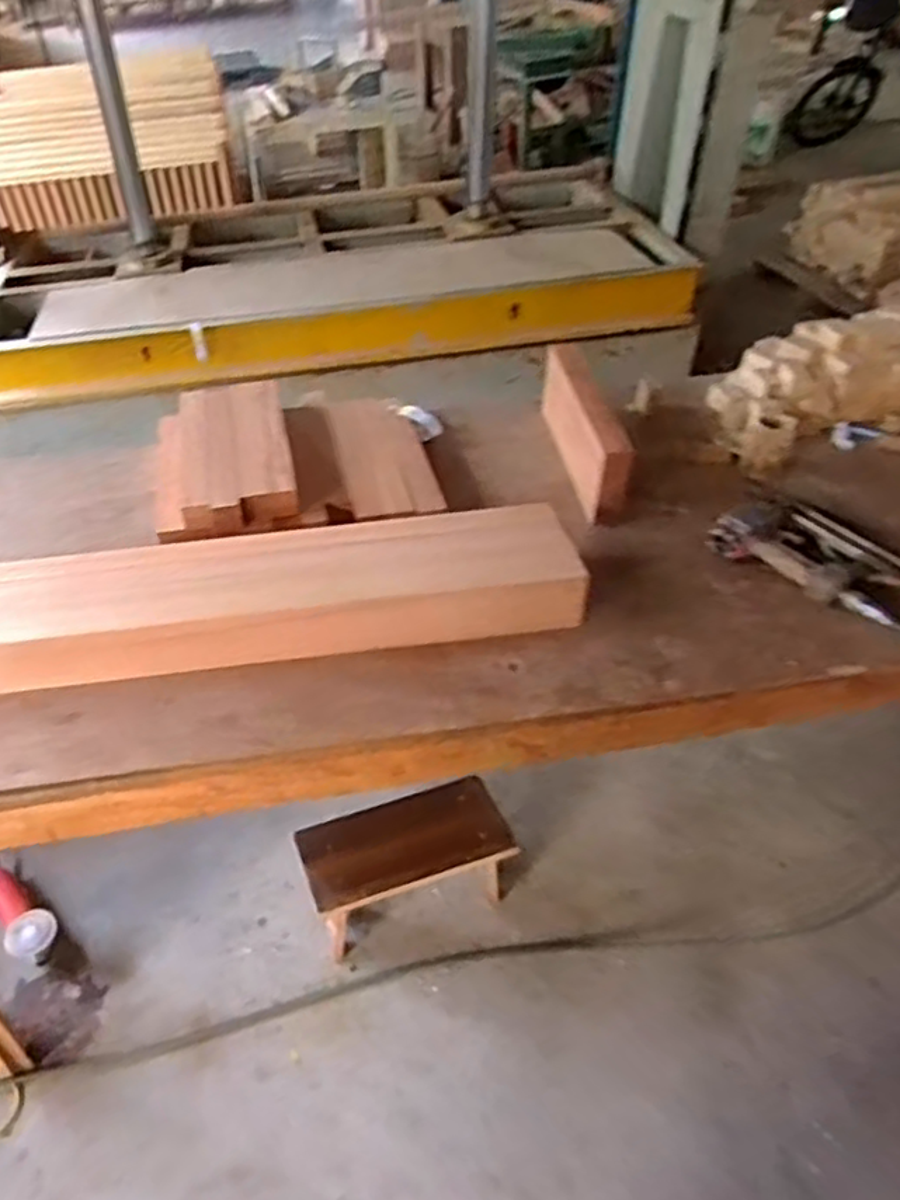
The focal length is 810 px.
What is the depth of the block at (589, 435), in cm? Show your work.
Opposite edges: (550, 346), (620, 512)
Actual size ≈ 28.7 cm
Size in the image = √((620 - 550)² + (512 - 346)²) = 180 px
Depth = focal length × actual size / size in the image = 810 × 28.7 / 180 = 129.2 cm
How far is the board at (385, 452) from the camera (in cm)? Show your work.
Opposite edges: (365, 399), (399, 516)
Actual size ≈ 20.4 cm
Size in the image = √((399 - 365)² + (516 - 399)²) = 122 px
Depth = focal length × actual size / size in the image = 810 × 20.4 / 122 = 135.4 cm
